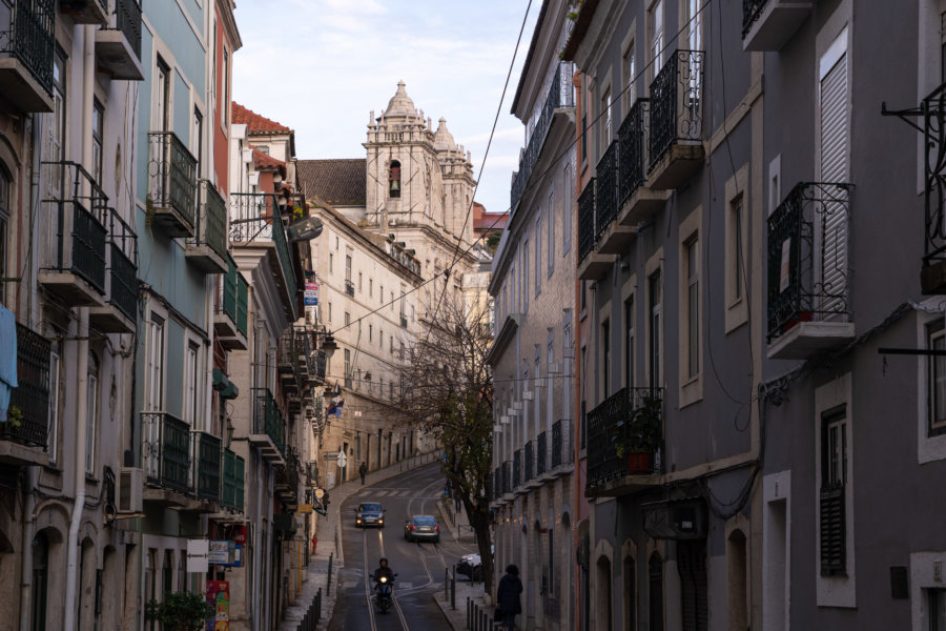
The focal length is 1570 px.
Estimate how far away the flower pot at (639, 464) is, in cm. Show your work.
Edge pixels: (626, 463), (653, 463)
Actual size ≈ 32.5 cm
Size in the image = 653 - 626 = 27 px
Depth = focal length × actual size / size in the image = 1570 × 32.5 / 27 = 1889.8 cm
